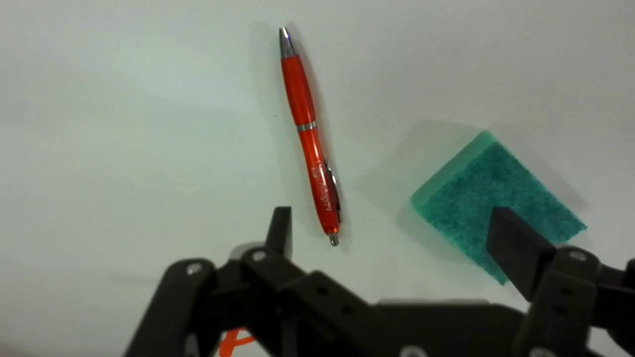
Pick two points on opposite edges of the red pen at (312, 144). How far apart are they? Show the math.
Real size ≈ 14.1 cm
Opposite edges: (282, 27), (338, 243)
Apparent size = √((338 − 282)² + (243 − 27)²) = 223 px
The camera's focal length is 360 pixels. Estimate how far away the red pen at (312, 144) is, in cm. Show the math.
Distance from the camera = focal length × real size ÷ apparent size = 360 × 14.1 ÷ 223 = 22.8 cm
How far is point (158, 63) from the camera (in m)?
0.217
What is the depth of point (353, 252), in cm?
26.3
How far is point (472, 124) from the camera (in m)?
0.215
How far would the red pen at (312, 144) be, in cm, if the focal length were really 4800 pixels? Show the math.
Distance from the camera = focal length × real size ÷ apparent size = 4800 × 14.1 ÷ 223 = 303.5 cm
